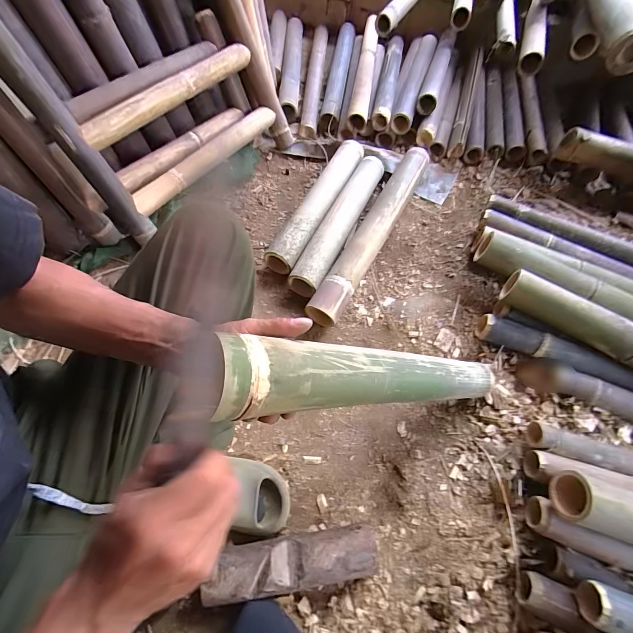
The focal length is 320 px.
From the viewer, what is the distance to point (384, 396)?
39.4 cm

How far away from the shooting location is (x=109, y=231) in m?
0.792

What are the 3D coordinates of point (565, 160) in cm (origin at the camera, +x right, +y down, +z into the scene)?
(74.4, -46.5, 97.7)

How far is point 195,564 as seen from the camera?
0.205 metres

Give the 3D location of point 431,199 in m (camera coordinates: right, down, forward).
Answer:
(0.342, -0.345, 0.970)

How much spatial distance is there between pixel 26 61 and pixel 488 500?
112.7 cm

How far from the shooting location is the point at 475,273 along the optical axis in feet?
2.818

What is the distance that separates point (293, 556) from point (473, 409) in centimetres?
44.6

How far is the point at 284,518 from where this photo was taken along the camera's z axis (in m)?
0.526

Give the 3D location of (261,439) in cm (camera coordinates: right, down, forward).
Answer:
(-10.8, 24.0, 62.1)

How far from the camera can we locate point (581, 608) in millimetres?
457

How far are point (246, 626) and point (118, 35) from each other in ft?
3.740

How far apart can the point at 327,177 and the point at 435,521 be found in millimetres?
822

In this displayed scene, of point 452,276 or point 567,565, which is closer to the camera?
point 567,565

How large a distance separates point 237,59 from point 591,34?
95.2 centimetres

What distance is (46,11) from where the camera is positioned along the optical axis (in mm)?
640

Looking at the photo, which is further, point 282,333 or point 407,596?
point 407,596

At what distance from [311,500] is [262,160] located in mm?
947

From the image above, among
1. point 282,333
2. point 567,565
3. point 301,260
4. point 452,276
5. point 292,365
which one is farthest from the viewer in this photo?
point 452,276

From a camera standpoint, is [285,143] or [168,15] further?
[285,143]

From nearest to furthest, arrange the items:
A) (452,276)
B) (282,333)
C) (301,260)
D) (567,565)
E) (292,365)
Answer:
(292,365) → (282,333) → (567,565) → (301,260) → (452,276)

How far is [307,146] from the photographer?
3.344ft

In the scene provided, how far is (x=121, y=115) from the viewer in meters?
0.697
